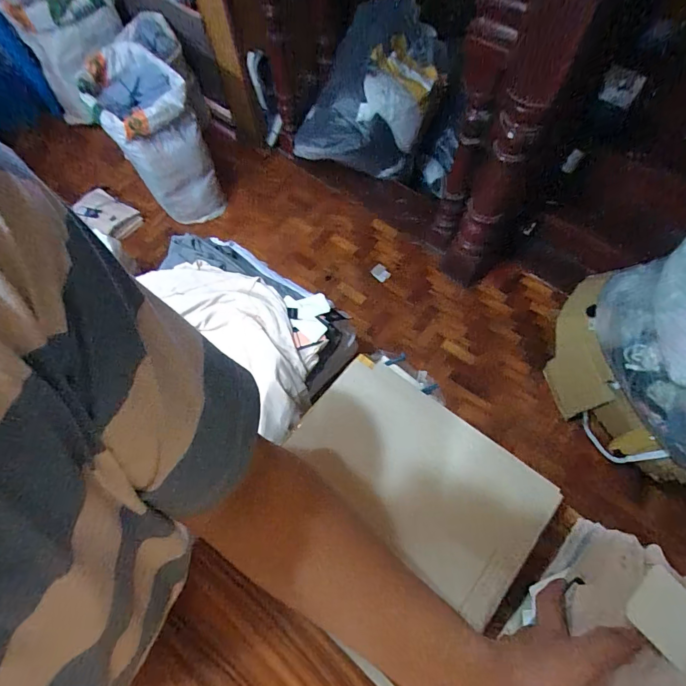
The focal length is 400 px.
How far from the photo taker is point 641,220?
4.604 feet

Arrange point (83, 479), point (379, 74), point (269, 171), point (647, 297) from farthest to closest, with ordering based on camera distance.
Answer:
point (269, 171) → point (379, 74) → point (647, 297) → point (83, 479)

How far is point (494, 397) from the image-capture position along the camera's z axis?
4.623 ft

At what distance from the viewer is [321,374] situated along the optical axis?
937mm

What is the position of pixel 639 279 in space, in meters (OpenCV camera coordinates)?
(0.773, -0.166, 1.035)

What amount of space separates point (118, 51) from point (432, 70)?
3.615 feet

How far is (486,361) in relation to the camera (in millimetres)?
1463

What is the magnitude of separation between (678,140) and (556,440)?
0.99 meters

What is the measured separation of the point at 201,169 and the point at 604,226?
4.872ft

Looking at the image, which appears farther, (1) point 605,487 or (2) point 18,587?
(1) point 605,487

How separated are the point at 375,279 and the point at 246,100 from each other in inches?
36.37

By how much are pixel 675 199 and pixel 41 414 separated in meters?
1.75

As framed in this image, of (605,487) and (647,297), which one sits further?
(605,487)

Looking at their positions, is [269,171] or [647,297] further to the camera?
[269,171]

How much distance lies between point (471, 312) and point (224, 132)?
137.8 cm

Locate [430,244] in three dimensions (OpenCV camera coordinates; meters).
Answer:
(0.365, -0.413, 1.658)

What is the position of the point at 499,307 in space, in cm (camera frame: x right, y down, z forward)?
(60.8, -13.9, 154.5)

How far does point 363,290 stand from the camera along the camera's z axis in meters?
1.64

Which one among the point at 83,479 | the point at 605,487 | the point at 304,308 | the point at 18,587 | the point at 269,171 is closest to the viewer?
the point at 18,587

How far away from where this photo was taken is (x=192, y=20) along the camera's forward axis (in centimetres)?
147.4

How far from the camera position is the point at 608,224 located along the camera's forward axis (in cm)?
145.3

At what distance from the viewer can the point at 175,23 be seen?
4.907 ft

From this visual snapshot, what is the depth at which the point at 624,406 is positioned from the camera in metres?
1.12
